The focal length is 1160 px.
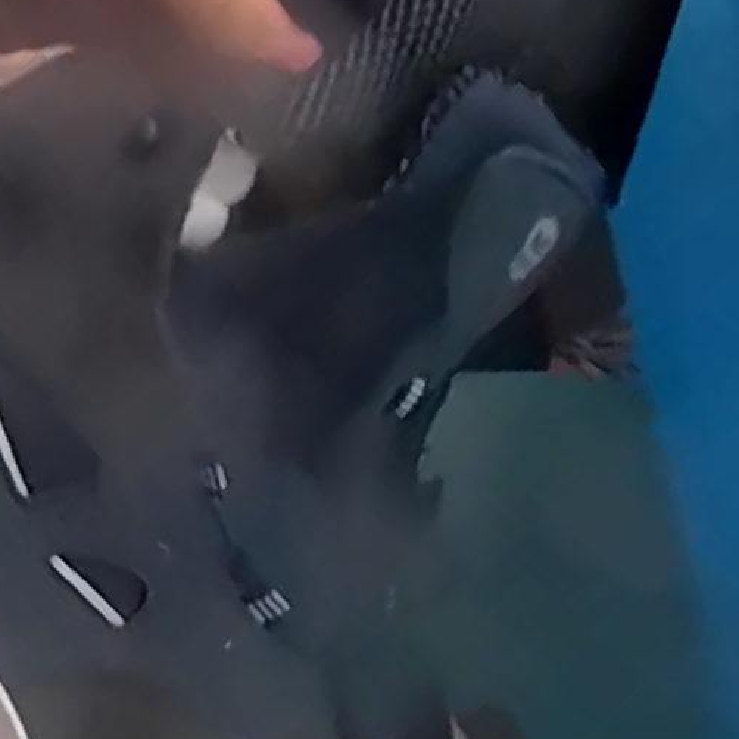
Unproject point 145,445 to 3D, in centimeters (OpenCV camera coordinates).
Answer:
(-5.2, 1.8, 26.6)

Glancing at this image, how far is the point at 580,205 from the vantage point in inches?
11.14

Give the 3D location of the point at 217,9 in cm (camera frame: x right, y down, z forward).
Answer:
(-3.4, -8.0, 26.1)

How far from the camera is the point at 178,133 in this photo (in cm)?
24.3

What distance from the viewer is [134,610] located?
27.4 centimetres

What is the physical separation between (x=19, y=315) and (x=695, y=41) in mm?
236

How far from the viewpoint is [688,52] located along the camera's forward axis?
1.266 feet

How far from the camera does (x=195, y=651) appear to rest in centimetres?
27.3

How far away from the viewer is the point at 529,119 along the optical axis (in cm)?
25.7

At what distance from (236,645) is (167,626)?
1.7cm

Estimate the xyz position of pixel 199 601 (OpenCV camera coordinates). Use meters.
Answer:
(-0.041, 0.055, 0.273)

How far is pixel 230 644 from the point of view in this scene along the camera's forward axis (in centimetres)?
27.4

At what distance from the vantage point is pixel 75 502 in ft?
0.895

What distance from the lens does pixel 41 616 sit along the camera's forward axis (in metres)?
0.276
